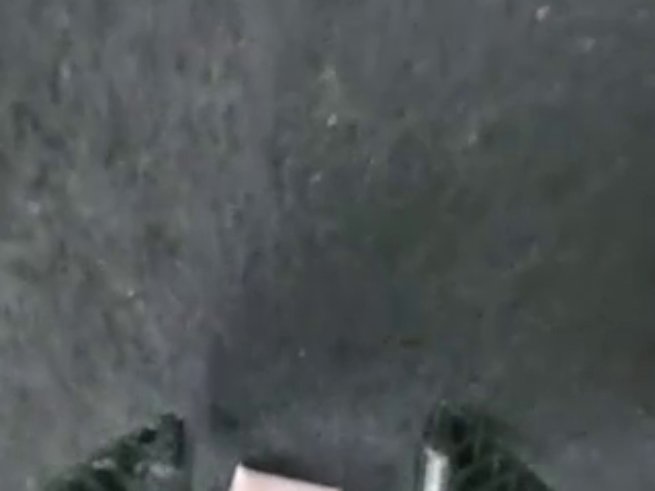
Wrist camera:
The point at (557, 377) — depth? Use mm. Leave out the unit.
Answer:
120
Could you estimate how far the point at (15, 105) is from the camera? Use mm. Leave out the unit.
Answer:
106
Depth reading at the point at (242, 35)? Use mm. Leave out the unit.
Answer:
103
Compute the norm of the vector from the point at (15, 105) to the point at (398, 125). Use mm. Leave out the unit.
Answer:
44
